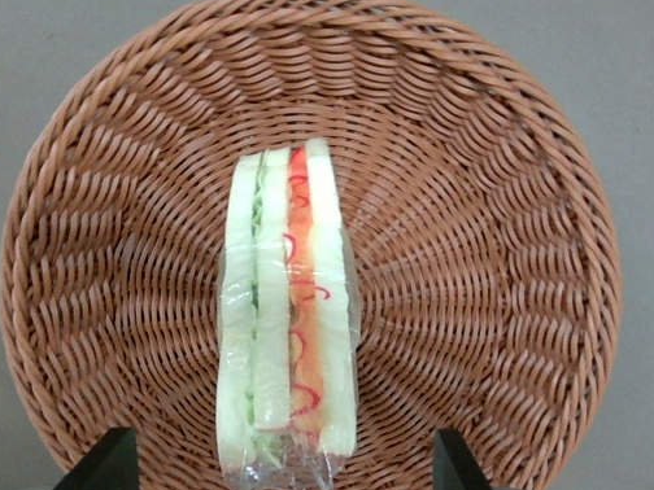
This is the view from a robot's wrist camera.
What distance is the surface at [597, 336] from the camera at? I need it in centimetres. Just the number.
23.2
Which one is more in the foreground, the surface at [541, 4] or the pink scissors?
no pink scissors in view
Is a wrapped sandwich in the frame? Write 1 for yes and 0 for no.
1
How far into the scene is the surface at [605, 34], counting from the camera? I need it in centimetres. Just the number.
27.1
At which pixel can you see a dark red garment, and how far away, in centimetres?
not in view
